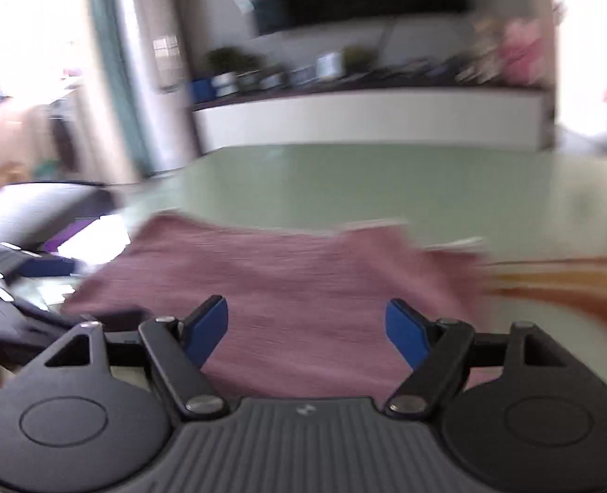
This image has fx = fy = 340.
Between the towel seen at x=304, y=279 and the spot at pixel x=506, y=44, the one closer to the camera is the towel seen at x=304, y=279.
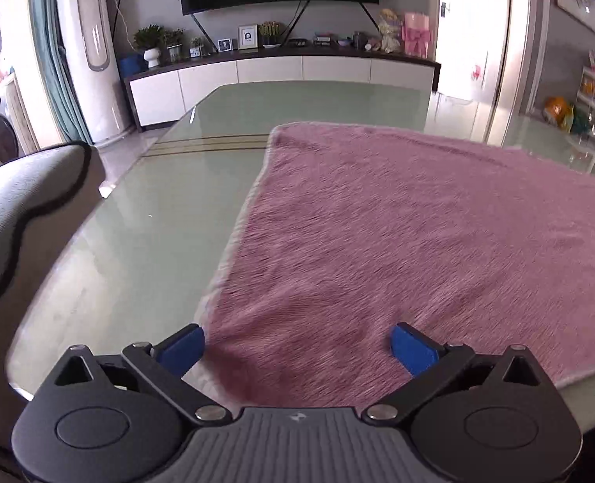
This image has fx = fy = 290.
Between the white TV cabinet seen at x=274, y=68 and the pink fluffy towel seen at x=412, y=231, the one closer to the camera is the pink fluffy towel.
